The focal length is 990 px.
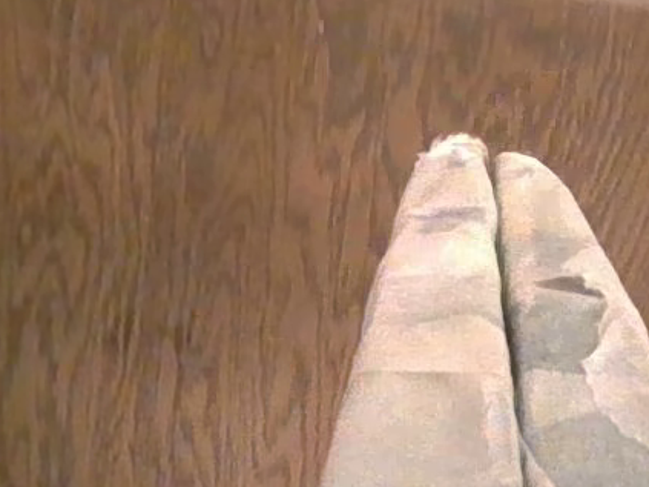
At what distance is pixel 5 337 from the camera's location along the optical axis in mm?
631

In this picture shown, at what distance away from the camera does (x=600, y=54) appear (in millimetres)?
648

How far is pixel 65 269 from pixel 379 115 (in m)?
0.22

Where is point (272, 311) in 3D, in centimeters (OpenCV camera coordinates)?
(-3.2, 4.2, 62.8)

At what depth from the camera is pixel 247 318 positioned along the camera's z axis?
62.8 centimetres

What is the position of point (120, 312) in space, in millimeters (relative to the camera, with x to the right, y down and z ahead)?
(-127, 43, 631)

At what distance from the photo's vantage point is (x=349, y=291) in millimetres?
629

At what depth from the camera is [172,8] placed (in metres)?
0.66

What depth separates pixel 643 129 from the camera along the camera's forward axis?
64.0cm

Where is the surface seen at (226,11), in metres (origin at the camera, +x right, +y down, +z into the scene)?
(-0.065, -0.154, 0.660)

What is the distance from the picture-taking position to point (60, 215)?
0.64 metres

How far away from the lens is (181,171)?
2.111 ft

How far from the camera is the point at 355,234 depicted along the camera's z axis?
2.081ft
